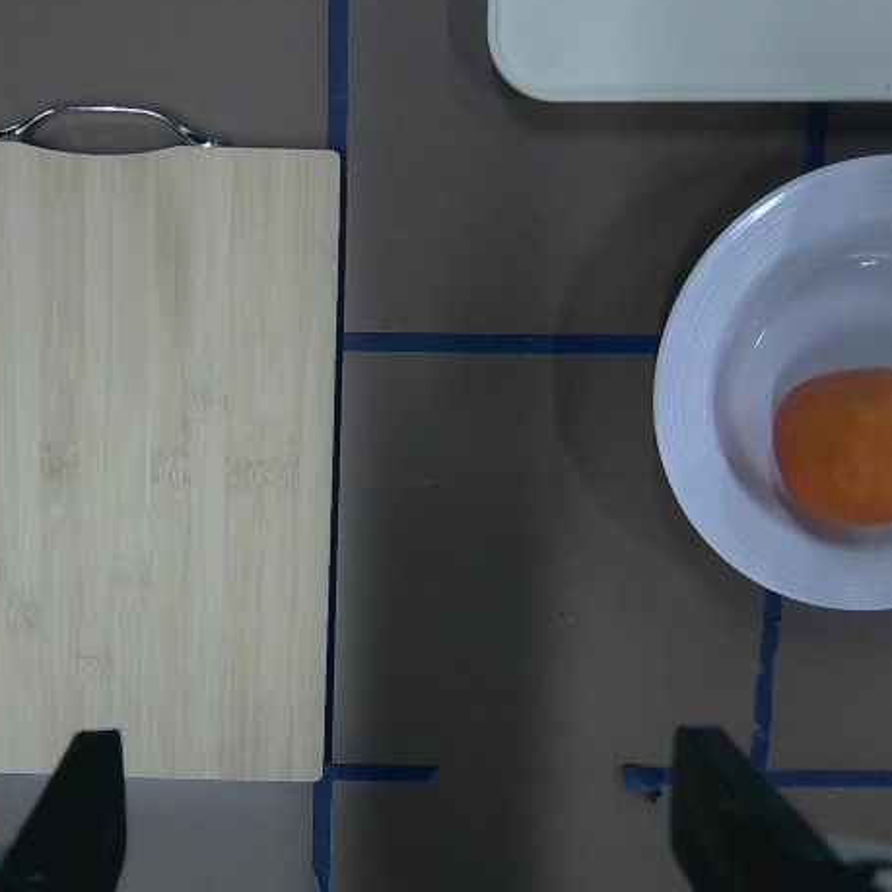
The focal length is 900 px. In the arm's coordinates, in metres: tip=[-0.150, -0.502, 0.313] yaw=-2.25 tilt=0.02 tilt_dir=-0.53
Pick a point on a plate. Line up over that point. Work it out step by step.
Plate: at (817, 284)
Spot straight below the gripper: (350, 481)
Offset right in the picture ≈ 0.237 m
Offset up in the picture ≈ 0.098 m
Picture right, in the arm's axes = (cos(yaw), sin(yaw)) = (cos(-2.25), sin(-2.25)) = (-0.628, -0.778)
Picture up, in the arm's axes = (-sin(yaw), cos(yaw)) = (0.778, -0.628)
Move = offset right × picture right + offset up × picture up = 0.237 × (-0.628, -0.778) + 0.098 × (0.778, -0.628) = (-0.073, -0.246) m
Goal = tip + move = (-0.150, -0.502) + (-0.073, -0.246) = (-0.223, -0.748) m
Length of the move = √((-0.073)² + (-0.246)²) = 0.257 m
Lined up to begin with (within 0.02 m)? 0.257 ≥ 0.02, so no
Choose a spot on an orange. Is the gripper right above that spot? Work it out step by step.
Orange: at (852, 430)
Spot straight below the gripper: (350, 481)
Offset right in the picture ≈ 0.230 m
Offset up in the picture ≈ 0.027 m
Picture right, in the arm's axes = (cos(yaw), sin(yaw)) = (cos(-2.25), sin(-2.25)) = (-0.628, -0.778)
Picture up, in the arm's axes = (-sin(yaw), cos(yaw)) = (0.778, -0.628)
Move = offset right × picture right + offset up × picture up = 0.230 × (-0.628, -0.778) + 0.027 × (0.778, -0.628) = (-0.123, -0.196) m
Goal = tip + move = (-0.150, -0.502) + (-0.123, -0.196) = (-0.273, -0.698) m
Length of the move = √((-0.123)² + (-0.196)²) = 0.231 m
Lined up (within 0.02 m)? 0.231 ≥ 0.02, so no
